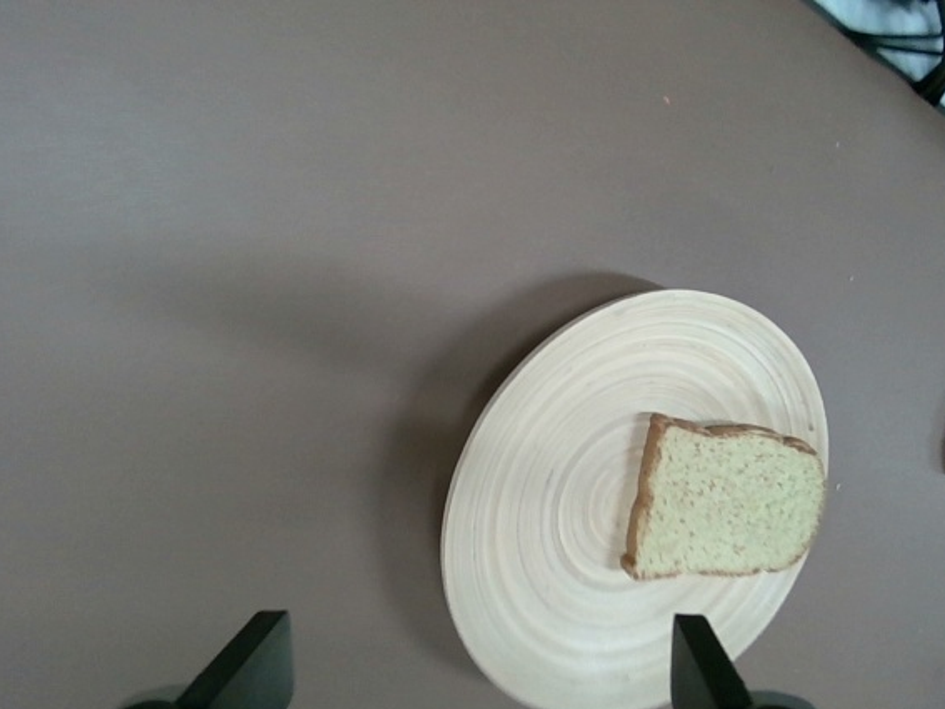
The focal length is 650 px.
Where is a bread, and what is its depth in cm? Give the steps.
Location: (729, 501)
Edge pixels: (717, 574), (736, 425)
Size in pixels = √((736 − 717)² + (574 − 425)²) = 150 px
Actual size ≈ 11.3 cm
Depth = focal length × actual size / size in pixels = 650 × 11.3 / 150 = 49.0 cm
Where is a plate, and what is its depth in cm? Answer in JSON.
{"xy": [570, 634], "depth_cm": 46.1}
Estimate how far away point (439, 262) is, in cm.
38.1
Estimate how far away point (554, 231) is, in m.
0.406
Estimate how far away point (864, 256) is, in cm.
51.9
